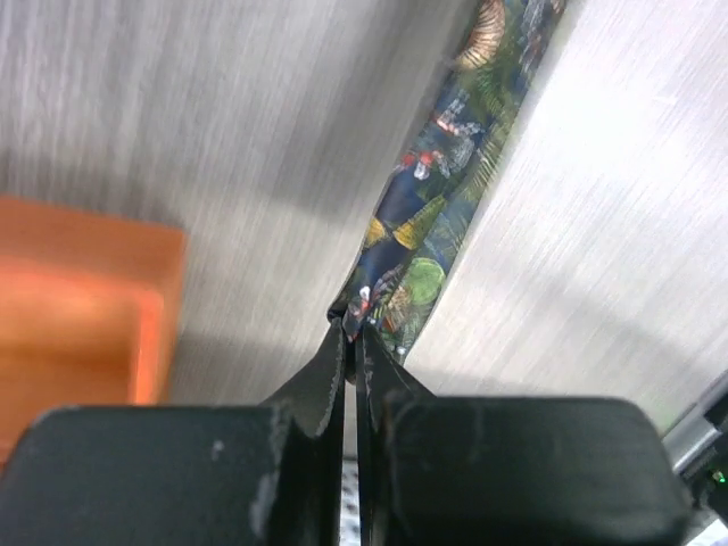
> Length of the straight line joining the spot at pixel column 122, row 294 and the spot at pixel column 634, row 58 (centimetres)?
21.9 cm
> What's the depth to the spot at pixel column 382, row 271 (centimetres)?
13.3 cm
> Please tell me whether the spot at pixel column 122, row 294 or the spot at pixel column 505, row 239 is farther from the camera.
The spot at pixel column 505, row 239
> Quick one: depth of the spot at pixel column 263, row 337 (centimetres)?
22.4 cm
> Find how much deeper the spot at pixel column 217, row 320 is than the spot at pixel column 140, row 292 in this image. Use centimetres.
6.7 cm
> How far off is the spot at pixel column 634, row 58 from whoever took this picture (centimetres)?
18.5 cm
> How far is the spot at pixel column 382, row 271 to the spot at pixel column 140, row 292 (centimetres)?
8.2 cm
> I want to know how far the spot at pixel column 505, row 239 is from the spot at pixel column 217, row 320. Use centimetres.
14.5 cm
